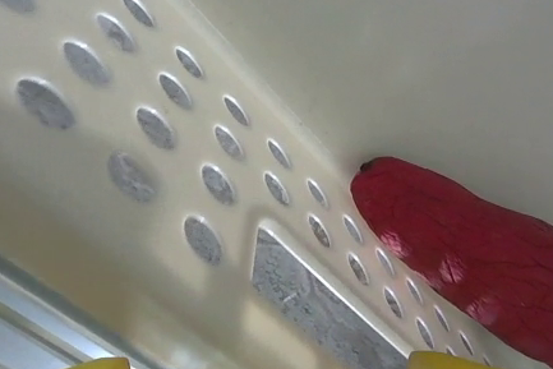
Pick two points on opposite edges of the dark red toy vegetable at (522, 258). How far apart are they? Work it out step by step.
True span ~ 3.2 cm
Opposite edges: (483, 324), (544, 223)
Span in the image = sqrt((544 - 483)**2 + (324 - 223)**2) = 118 px
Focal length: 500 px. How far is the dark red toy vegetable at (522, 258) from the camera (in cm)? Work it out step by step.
Distance from the camera = focal length * true span / span in the image = 500 * 3.2 / 118 = 13.6 cm
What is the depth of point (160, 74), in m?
0.10
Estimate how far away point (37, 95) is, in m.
0.07
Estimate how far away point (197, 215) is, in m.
0.08
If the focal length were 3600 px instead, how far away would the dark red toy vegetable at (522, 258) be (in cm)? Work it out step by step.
Distance from the camera = focal length * true span / span in the image = 3600 * 3.2 / 118 = 97.6 cm
